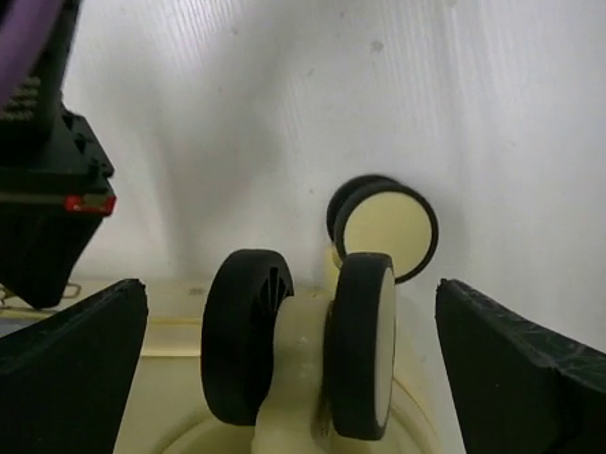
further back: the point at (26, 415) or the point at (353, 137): the point at (353, 137)
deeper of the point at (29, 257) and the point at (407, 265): the point at (407, 265)
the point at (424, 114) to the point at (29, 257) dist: 21.9cm
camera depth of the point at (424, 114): 30.6cm
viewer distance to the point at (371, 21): 29.9cm
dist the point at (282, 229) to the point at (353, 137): 7.3cm
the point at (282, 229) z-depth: 34.2cm
